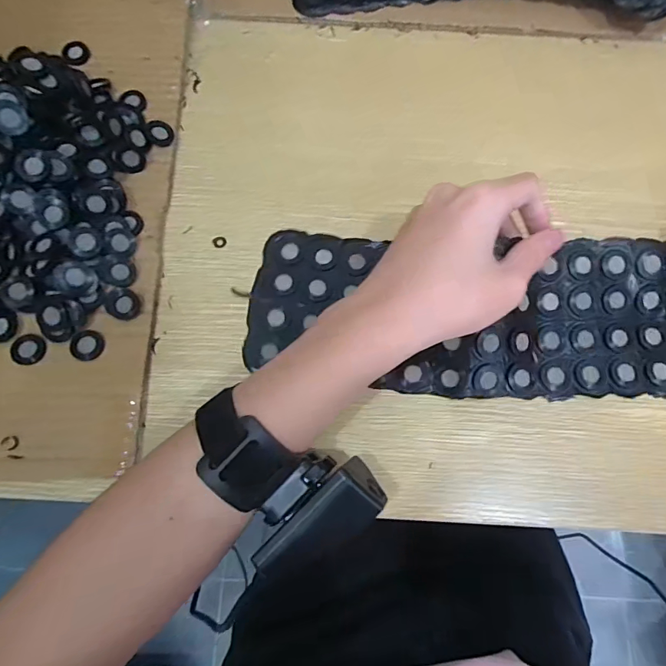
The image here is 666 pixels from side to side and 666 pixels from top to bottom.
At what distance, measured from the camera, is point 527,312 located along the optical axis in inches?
10.89

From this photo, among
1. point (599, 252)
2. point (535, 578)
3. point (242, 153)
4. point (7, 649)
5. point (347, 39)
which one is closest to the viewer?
point (7, 649)

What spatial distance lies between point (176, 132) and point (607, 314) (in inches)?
12.53

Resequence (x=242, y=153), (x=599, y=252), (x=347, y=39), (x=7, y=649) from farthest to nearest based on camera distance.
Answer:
(x=347, y=39)
(x=242, y=153)
(x=599, y=252)
(x=7, y=649)

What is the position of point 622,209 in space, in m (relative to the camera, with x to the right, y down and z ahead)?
(0.206, -0.088, 0.319)

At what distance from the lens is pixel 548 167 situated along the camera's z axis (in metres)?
0.33

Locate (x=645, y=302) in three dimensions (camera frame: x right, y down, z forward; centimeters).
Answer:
(20.0, -1.9, 28.7)

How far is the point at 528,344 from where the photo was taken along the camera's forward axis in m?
0.27

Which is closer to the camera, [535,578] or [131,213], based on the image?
[131,213]

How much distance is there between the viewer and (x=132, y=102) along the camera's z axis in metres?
0.32

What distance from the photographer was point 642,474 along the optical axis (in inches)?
10.33

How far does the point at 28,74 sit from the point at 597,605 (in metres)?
1.19

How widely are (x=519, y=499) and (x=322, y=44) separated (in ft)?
1.18

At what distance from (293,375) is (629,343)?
219 millimetres

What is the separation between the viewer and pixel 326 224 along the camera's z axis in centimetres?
30.7

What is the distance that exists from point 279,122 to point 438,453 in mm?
260

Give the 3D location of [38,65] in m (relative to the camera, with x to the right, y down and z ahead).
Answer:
(-0.188, -0.171, 0.287)

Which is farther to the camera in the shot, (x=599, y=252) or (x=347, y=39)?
(x=347, y=39)

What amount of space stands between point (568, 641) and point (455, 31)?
1.718ft

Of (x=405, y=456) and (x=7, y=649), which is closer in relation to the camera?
(x=7, y=649)

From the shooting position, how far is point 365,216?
311mm

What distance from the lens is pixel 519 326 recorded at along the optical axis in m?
0.27

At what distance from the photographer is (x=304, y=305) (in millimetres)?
288
